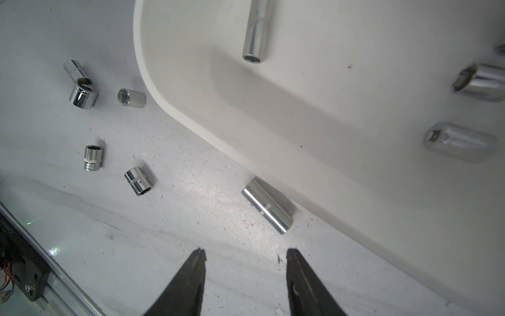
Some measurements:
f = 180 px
Please report the left/right offset of the long socket from the gripper. Report lengths in cm.
Right by 1.8 cm
Tell me whether the jaws would still fall short of the long socket once pushed 4.6 cm along their axis.
a. No
b. Yes
b
